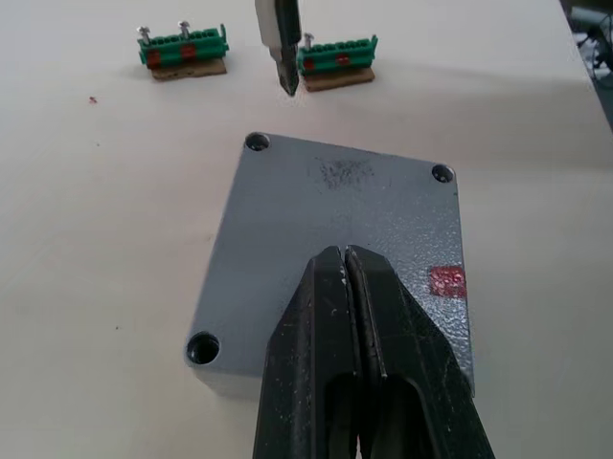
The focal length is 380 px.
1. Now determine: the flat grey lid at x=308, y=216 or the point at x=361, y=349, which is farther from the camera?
The flat grey lid at x=308, y=216
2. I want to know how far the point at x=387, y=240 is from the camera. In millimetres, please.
107 millimetres
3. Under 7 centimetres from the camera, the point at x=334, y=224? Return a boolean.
False
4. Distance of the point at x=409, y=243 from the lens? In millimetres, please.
107 millimetres
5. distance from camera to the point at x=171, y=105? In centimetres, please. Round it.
20 centimetres
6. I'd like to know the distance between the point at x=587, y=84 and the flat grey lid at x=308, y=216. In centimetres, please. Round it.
24 centimetres
